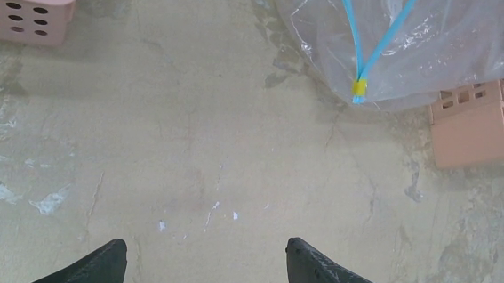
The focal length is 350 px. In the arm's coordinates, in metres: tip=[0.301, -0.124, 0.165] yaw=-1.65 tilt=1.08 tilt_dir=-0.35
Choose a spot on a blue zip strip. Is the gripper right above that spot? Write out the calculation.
Blue zip strip: at (364, 68)
Spot straight below the gripper: (130, 248)
Offset right in the image ≈ 0.173 m
Offset up in the image ≈ 0.154 m
Image right, in the arm's axes = (cos(yaw), sin(yaw)) = (cos(-1.65), sin(-1.65)) = (-0.079, -0.997)
Image up, in the arm's axes = (-sin(yaw), cos(yaw)) = (0.997, -0.079)
Move = offset right × image right + offset up × image up = 0.173 × (-0.079, -0.997) + 0.154 × (0.997, -0.079) = (0.140, -0.185) m
Goal = tip + move = (0.301, -0.124) + (0.140, -0.185) = (0.441, -0.309) m
Distance to move = √(0.140² + (-0.185)²) = 0.232 m
Lined up (within 0.02 m)? 0.232 ≥ 0.02, so no
